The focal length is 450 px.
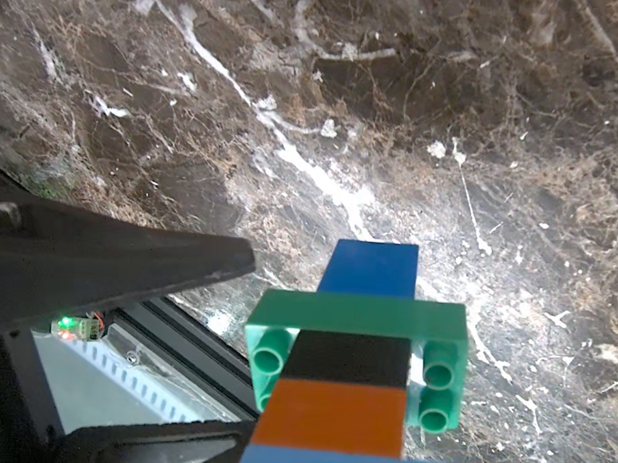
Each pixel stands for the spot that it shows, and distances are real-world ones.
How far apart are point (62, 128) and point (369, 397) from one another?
1.110ft

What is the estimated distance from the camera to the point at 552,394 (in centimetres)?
25.0

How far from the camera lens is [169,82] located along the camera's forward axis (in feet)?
1.013

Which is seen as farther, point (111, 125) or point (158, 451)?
point (111, 125)

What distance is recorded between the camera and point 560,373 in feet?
0.797

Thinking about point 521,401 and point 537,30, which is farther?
point 521,401

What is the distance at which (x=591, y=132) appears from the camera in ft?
0.655

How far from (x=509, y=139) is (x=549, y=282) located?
7.7cm

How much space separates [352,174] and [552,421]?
19.4 cm

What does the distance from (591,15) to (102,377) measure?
18.70 inches

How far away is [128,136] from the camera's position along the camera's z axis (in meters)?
0.342

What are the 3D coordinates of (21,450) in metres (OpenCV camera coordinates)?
(-0.092, 0.069, 0.162)

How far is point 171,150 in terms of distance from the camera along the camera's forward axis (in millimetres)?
328

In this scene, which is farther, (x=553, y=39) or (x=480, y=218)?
(x=480, y=218)

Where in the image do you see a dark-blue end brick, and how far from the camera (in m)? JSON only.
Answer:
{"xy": [371, 267], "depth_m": 0.152}

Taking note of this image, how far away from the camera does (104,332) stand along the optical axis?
0.425m

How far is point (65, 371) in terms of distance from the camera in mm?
492

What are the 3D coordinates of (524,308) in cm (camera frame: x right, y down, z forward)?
(12.7, 4.2, 24.2)
